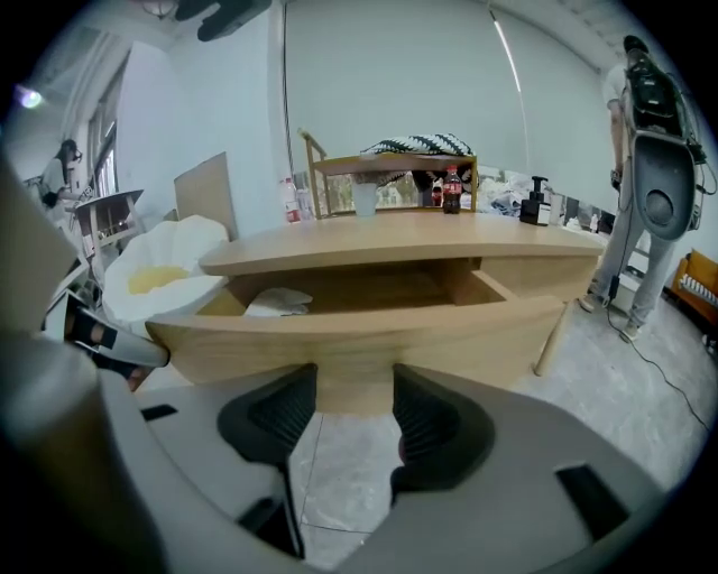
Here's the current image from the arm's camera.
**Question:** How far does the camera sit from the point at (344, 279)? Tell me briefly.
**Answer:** Measured from the camera, the point at (344, 279) is 33cm away.

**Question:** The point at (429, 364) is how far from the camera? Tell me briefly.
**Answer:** The depth at the point at (429, 364) is 9cm.

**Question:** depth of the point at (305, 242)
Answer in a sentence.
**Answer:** Relative to the camera, the point at (305, 242) sits at a depth of 22cm.

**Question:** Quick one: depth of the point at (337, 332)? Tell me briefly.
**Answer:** From the lens, the point at (337, 332) is about 9cm away.

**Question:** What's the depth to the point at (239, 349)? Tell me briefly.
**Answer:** The point at (239, 349) appears at a camera distance of 10cm.

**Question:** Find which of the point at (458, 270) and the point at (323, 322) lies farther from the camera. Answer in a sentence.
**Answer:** In terms of distance to the camera, between the point at (458, 270) and the point at (323, 322) the larger belongs to the point at (458, 270).

